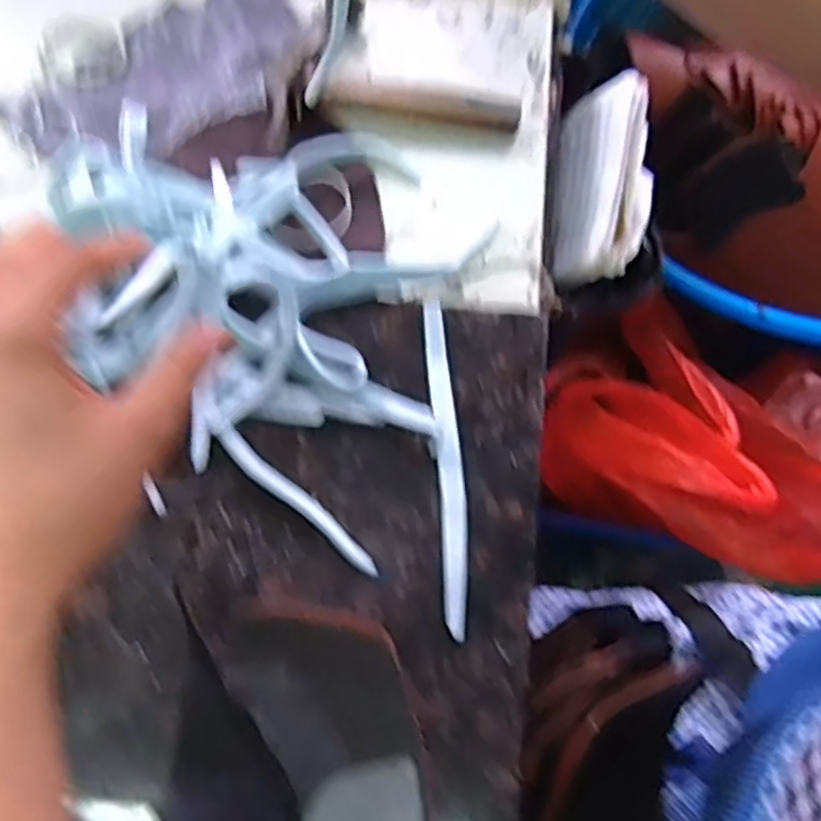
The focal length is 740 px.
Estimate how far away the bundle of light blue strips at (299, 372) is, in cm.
39.4
